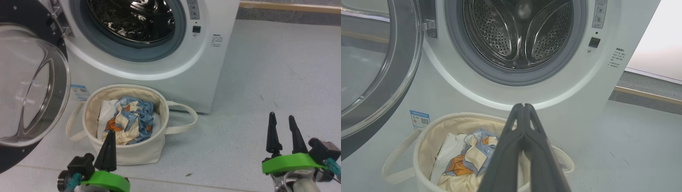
### the depth at the washing machine at [583, 83] (centimetres)? Reply in plain English.
Along the camera's viewing axis, the washing machine at [583, 83] is 43.2 cm out.

### Camera-to-grey sticker at [600, 8] range (centimetres)? Reply in plain English.
The grey sticker at [600, 8] is at a depth of 34.3 cm.

### I'd like the distance from the camera to the surface at [428, 5]. (Unit: centimetres) Reply in plain English.
The surface at [428, 5] sits 38.8 cm from the camera.

